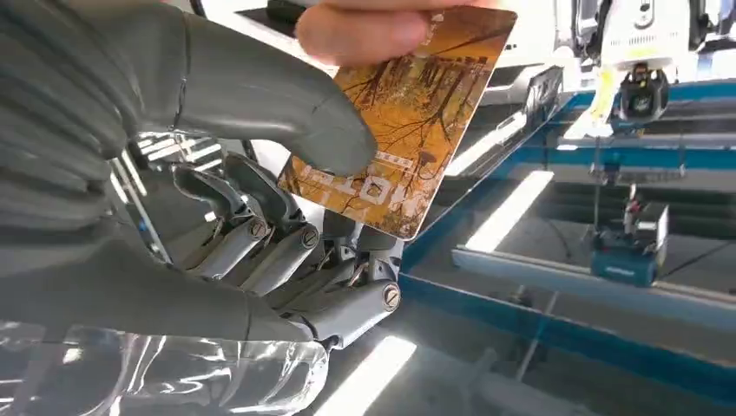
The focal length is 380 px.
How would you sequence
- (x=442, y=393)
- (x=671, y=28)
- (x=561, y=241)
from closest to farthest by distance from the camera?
(x=671, y=28)
(x=442, y=393)
(x=561, y=241)

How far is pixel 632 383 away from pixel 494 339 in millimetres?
632

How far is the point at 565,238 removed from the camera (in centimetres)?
261.2

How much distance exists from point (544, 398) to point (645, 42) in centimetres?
153.5

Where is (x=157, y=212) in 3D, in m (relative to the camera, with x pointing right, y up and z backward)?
(-1.649, -0.016, -2.900)

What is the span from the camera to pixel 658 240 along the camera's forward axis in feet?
5.519

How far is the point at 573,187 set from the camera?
305.9 cm

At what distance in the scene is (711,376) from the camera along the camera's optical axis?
4.902 ft

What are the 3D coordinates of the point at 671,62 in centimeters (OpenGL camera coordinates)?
(111.0, 54.5, -136.4)

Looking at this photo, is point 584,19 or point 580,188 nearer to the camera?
point 584,19

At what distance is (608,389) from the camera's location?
5.498 ft

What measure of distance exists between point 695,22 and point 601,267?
1125 mm

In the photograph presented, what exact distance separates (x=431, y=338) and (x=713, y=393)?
1.213 metres

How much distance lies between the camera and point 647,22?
1.321m

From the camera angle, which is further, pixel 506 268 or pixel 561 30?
pixel 506 268

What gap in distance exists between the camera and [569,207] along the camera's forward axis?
2.855 meters

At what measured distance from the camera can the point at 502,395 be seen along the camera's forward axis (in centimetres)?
176.6

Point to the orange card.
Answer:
(408, 130)
